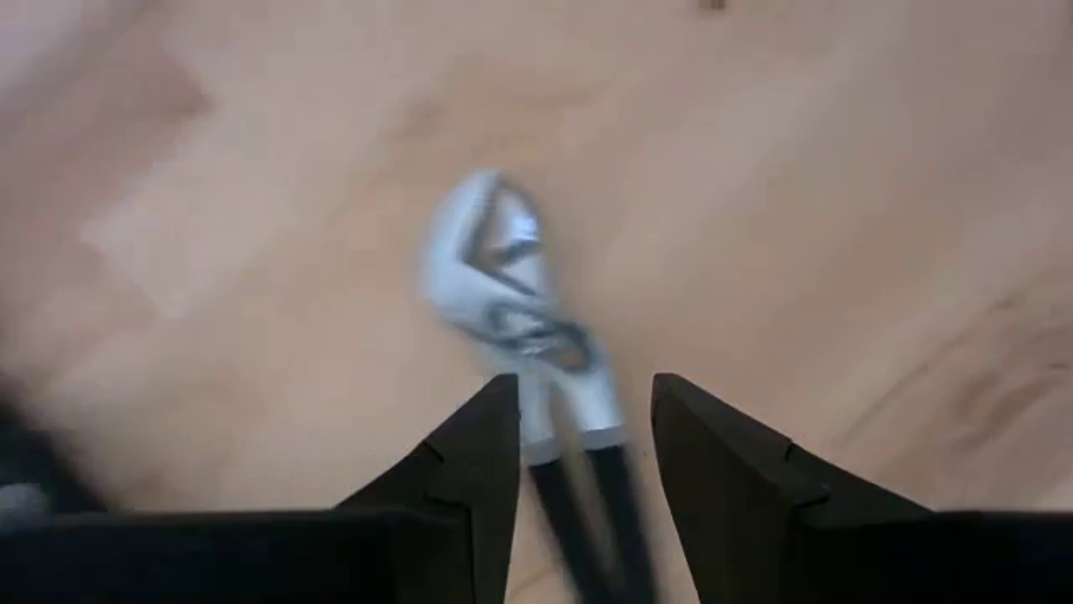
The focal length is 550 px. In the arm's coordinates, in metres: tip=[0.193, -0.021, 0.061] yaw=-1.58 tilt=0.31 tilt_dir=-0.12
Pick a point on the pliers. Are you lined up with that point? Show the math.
Pliers: at (528, 343)
Spot straight below the gripper: (567, 359)
Error right in the picture ≈ -0.012 m
Error up in the picture ≈ 0.006 m
Picture right, in the arm's axes = (cos(yaw), sin(yaw)) = (cos(-1.58), sin(-1.58)) = (-0.009, -1.000)
Picture up, in the arm's axes = (-sin(yaw), cos(yaw)) = (1.000, -0.009)
Move = error right · picture right + error up · picture up = -0.012 · (-0.009, -1.000) + 0.006 · (1.000, -0.009) = (0.006, 0.012) m
Goal = tip + move = (0.193, -0.021) + (0.006, 0.012) = (0.199, -0.009) m
Distance to move = √(0.006² + 0.012²) = 0.013 m
Lined up (within 0.02 m)? 0.013 < 0.02, so yes
